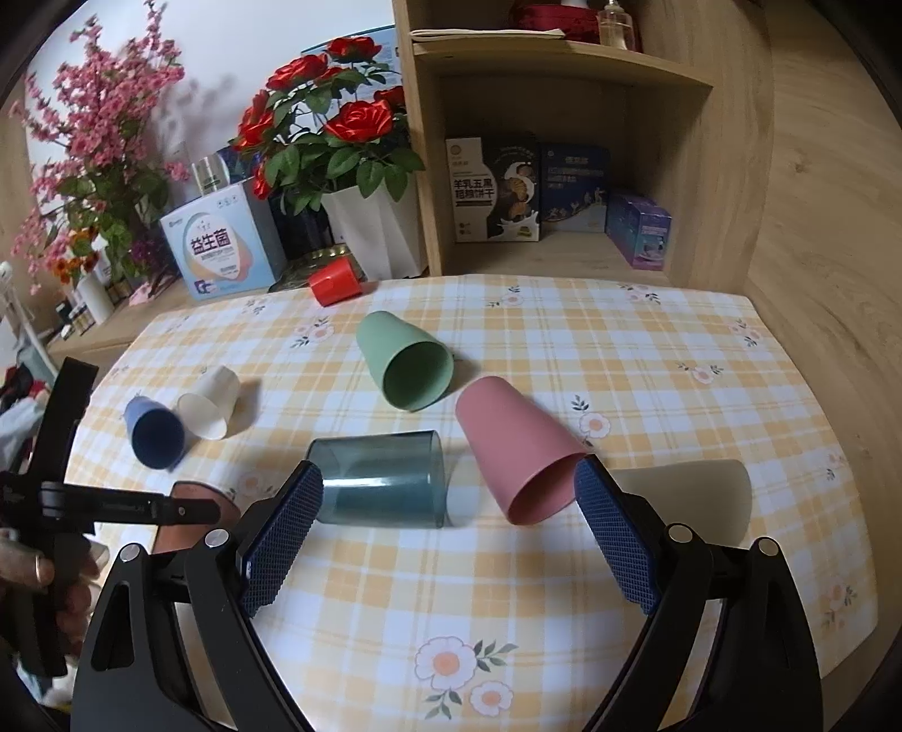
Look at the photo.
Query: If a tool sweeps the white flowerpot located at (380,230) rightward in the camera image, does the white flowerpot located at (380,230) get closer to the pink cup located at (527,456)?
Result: yes
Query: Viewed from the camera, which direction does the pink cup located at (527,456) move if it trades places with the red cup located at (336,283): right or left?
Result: left
